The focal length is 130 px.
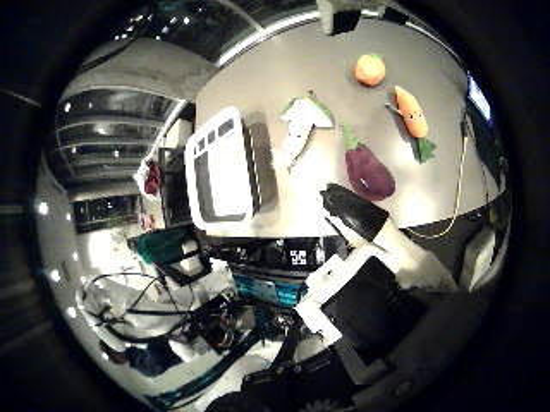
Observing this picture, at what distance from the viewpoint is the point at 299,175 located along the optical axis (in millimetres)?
374

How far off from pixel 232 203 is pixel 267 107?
1.252 feet

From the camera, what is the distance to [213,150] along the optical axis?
1.683 ft

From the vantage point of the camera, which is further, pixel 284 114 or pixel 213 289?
pixel 213 289

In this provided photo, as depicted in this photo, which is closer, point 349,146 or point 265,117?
point 349,146

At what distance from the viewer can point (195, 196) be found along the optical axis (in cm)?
48.4

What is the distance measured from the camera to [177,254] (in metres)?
1.646

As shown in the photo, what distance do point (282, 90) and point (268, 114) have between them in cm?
10.5

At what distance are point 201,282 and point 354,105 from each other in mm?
791

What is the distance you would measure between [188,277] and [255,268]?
0.580 meters

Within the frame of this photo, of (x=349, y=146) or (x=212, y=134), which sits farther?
(x=212, y=134)

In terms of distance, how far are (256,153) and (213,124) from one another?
18.3cm

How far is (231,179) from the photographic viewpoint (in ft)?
1.560

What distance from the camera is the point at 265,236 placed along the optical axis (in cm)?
45.9

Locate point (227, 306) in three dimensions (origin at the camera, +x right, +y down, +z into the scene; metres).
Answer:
(-0.213, 0.496, 0.495)

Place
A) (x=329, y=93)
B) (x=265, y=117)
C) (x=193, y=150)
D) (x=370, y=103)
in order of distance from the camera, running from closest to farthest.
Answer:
(x=370, y=103) < (x=329, y=93) < (x=265, y=117) < (x=193, y=150)

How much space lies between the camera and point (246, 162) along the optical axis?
35.6 cm

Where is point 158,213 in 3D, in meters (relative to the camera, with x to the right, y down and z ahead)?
(-1.343, 0.126, 1.218)

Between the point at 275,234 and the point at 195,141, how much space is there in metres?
0.485

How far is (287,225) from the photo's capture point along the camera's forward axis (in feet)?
1.345

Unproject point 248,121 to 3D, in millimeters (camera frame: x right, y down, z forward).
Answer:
(-93, -319, 446)

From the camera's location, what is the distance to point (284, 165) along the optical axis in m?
0.379

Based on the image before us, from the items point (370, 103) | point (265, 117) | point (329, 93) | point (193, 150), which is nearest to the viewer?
point (370, 103)
